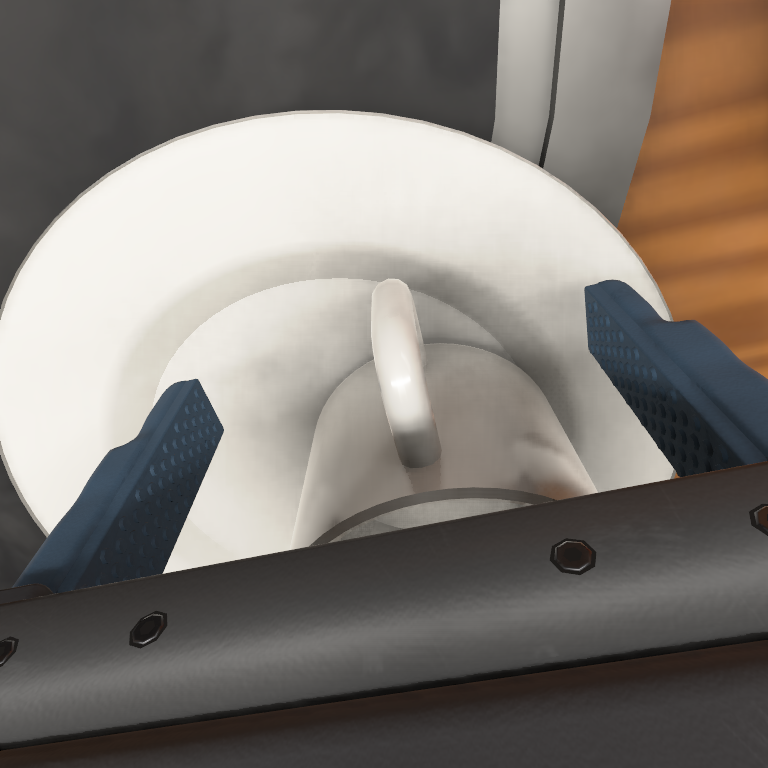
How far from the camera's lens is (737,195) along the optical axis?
7.66 inches

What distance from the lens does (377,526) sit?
22.7 centimetres

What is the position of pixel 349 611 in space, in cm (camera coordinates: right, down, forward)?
(-0.4, 2.5, 5.8)

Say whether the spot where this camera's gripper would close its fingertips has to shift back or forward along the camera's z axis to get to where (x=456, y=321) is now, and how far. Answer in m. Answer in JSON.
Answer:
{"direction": "forward", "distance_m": 0.034}

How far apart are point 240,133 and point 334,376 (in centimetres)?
8.8

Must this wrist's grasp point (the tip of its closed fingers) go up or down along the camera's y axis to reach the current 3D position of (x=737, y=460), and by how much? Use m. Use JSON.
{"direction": "down", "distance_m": 0.018}

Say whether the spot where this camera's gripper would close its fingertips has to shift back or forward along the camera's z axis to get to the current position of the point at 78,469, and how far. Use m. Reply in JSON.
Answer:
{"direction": "forward", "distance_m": 0.054}

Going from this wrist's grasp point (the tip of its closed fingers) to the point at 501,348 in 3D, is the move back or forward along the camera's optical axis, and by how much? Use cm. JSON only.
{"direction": "forward", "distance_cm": 3.9}

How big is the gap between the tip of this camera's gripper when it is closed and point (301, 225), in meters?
0.05

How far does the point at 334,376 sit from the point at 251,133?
0.286 ft

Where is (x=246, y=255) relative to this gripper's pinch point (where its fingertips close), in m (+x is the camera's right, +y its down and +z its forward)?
(-0.044, -0.034, 0.011)

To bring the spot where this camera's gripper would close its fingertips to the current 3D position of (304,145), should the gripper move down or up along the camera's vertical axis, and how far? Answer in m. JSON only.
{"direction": "up", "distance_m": 0.060}

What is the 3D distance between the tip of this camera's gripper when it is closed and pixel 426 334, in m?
0.04

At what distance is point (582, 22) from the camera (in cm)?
15.2

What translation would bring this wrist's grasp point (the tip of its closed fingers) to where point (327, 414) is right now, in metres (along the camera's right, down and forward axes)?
(-0.022, 0.017, 0.033)

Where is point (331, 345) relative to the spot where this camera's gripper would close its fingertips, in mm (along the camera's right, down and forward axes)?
(-21, -8, 39)

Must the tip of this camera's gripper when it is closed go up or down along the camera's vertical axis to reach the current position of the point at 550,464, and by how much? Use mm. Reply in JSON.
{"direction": "down", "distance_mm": 27}

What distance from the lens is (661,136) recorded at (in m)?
0.18

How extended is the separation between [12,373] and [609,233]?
0.20 metres

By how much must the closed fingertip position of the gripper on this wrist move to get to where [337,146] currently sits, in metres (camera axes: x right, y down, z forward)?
(-0.015, -0.059, -0.007)
